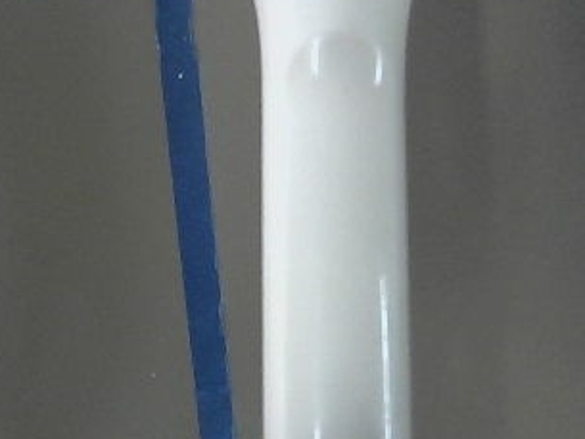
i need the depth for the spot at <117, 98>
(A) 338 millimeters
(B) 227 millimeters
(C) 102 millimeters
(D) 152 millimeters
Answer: (B)
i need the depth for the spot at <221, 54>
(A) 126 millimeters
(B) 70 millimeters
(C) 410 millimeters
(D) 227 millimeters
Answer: (D)
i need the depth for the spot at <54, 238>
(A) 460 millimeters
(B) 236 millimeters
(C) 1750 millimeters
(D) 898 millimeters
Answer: (B)
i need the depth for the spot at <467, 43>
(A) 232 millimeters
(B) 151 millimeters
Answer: (A)
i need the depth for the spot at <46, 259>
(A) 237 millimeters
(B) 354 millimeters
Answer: (A)
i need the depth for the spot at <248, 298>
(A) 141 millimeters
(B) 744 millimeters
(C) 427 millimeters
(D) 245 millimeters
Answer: (D)
